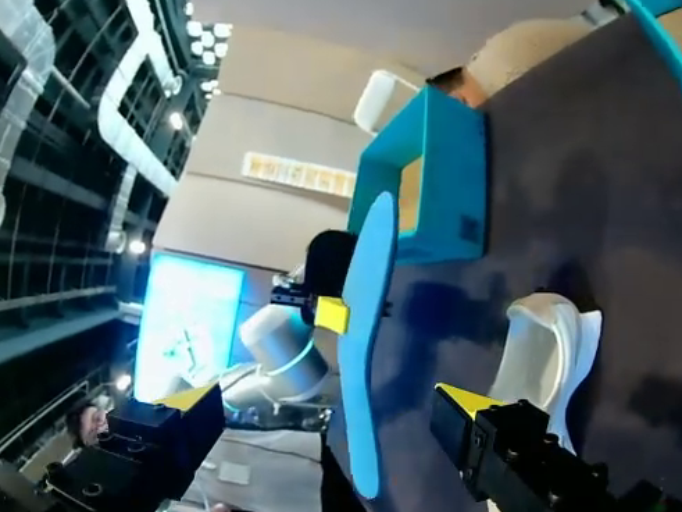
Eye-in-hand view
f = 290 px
The camera's distance to point [235, 341] comes out to 1.73 metres.
The camera's distance to point [290, 217] comes out to 2.17 metres.
Out of point [174, 348] and point [100, 166], the one further from the camera is point [100, 166].
The distance between the lens and point [517, 135] is 0.41 metres.
